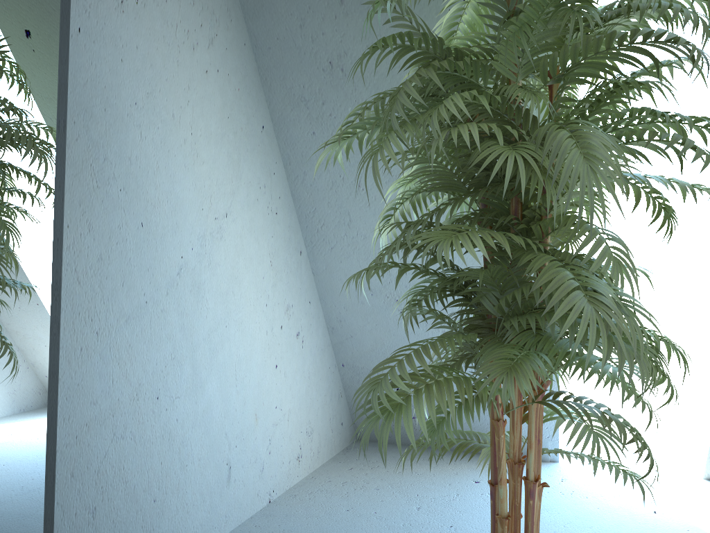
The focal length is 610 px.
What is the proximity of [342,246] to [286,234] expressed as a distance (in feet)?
0.91

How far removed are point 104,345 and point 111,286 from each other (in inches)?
6.3

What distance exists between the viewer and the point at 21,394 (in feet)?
4.61

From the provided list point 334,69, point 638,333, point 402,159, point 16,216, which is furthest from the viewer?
point 334,69

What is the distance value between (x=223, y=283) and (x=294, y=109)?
0.77 m

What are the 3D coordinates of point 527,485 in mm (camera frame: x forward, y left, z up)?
(1438, -405, -512)

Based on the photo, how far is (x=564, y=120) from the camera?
147cm

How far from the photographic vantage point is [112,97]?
1.65 meters

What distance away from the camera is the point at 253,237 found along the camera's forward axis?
7.82ft

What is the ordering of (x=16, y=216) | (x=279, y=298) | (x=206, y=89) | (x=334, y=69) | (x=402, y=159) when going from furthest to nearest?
(x=279, y=298), (x=334, y=69), (x=206, y=89), (x=16, y=216), (x=402, y=159)

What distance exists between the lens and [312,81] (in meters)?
2.36

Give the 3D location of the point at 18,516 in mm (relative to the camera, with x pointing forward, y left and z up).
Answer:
(1403, 768, -570)

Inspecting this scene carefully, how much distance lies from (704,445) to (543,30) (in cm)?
238

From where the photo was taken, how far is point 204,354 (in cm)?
208

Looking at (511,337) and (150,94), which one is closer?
(511,337)

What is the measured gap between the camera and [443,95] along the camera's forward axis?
5.30 ft

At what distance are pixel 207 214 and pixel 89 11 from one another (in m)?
0.72

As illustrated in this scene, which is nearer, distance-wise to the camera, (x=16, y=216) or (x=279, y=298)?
(x=16, y=216)

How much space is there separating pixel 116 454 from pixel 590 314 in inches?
51.6

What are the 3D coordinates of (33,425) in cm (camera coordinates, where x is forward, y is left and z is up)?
(144, 75, -37)

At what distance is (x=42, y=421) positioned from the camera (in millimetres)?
1464

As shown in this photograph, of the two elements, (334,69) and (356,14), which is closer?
(356,14)

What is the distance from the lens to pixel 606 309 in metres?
1.03
